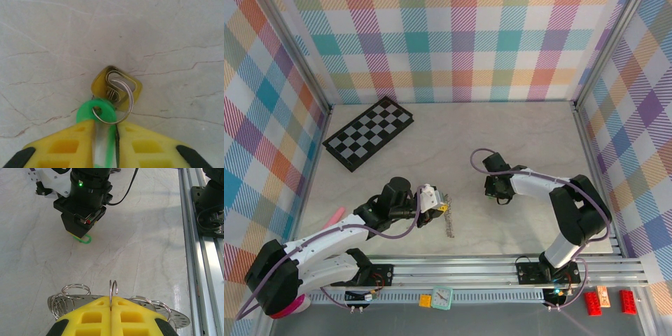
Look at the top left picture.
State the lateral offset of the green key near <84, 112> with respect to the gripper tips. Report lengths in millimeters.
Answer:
left: 11 millimeters
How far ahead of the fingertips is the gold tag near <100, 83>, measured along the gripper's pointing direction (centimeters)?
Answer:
1.1 centimeters
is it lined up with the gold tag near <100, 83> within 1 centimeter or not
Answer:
no
